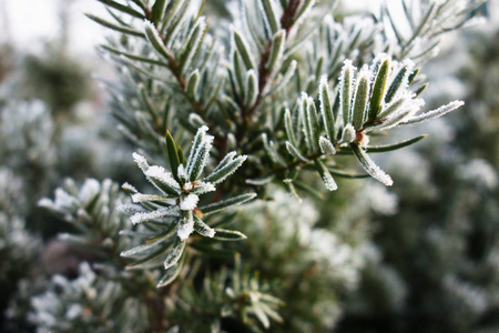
### Estimate how far the snow-dusted leaf at (326,109) lies from pixel (75,207) in the physical scene. No need to be exact. Don't use digits.
twelve centimetres

### Pixel (75,207) is it farther from camera than the snow-dusted leaf at (326,109)? Answer yes or no.
yes

### Tell me which of the pine sprig at (179,204) and pixel (254,21) is more distant from the lens.
pixel (254,21)

### Estimate the camera's range to pixel (252,22). No need to be exact. Don't use digits.
eighteen centimetres

### What's the as-the-crow-flies distance from the pine sprig at (179,204) to pixel (254,21)? No need to be exact. Don't use digits.
eight centimetres

### How far off is pixel (173,31) from pixel (252,22)? No need to be exact. Don't use digits.
three centimetres

